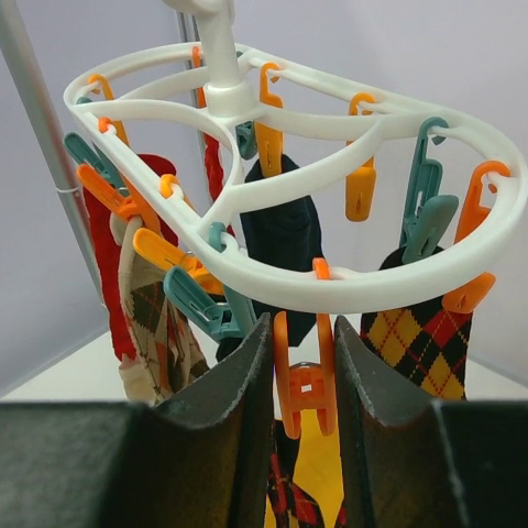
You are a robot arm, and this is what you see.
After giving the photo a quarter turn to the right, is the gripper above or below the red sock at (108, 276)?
Below
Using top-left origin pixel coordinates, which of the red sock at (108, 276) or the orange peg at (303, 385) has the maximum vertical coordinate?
The orange peg
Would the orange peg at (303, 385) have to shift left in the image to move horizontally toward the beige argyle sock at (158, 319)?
Yes
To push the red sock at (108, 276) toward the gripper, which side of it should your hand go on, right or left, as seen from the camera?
Left
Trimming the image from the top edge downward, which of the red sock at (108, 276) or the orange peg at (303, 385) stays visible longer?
The orange peg
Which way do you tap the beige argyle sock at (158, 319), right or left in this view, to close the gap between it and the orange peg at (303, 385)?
Right
